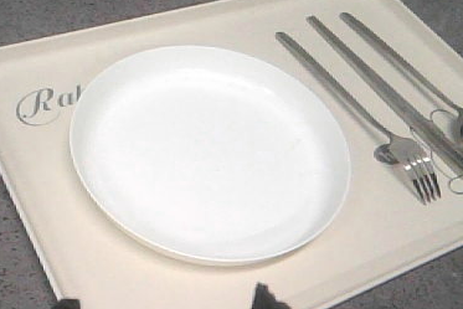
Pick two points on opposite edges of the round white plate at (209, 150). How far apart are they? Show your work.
Real size ≈ 18.0 cm
Opposite edges: (83, 92), (332, 217)
Size in the image = √((332 − 83)² + (217 − 92)²) = 279 px
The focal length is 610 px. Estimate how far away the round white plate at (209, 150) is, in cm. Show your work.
Distance from the camera = focal length × real size / size in the image = 610 × 18.0 / 279 = 39.4 cm
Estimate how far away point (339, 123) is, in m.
0.443
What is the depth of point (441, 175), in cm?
42.6
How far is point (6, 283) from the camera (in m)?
0.336
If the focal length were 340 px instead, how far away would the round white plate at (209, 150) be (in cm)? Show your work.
Distance from the camera = focal length × real size / size in the image = 340 × 18.0 / 279 = 21.9 cm
